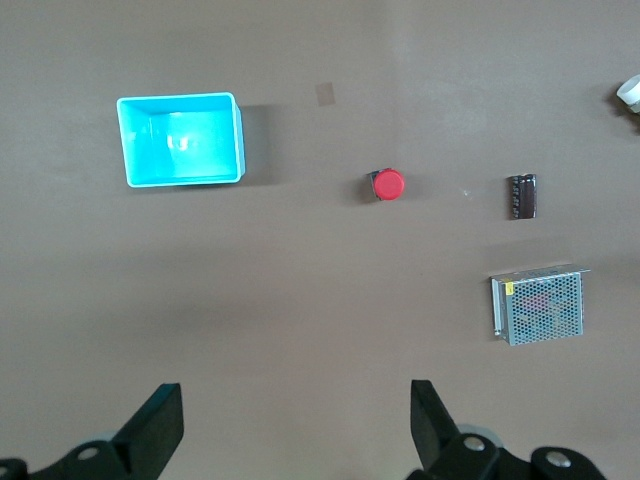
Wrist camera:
Along where the gripper points, the separation between its tips and the red button @ column 390, row 180 is 33.1 cm.
Aligning the TCP with the red button @ column 390, row 180 requires a shift to the right.
Measured in the wrist cam image, the red button @ column 390, row 180's vertical distance from the end effector's aim line is 11.3 cm up.
